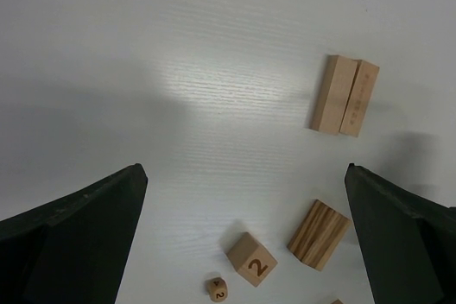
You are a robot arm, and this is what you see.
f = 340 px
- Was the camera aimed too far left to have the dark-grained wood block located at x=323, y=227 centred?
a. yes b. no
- a
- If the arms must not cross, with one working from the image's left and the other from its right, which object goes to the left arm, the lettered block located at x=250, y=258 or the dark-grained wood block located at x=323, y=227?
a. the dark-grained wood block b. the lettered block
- b
